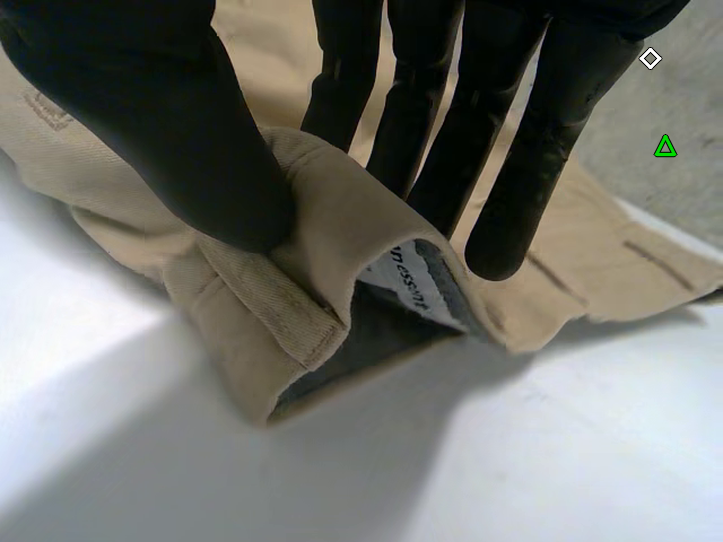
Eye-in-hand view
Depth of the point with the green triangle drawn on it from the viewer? About 577 mm.
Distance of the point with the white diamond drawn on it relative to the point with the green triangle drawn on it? About 112 mm.
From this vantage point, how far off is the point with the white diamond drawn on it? About 553 mm.
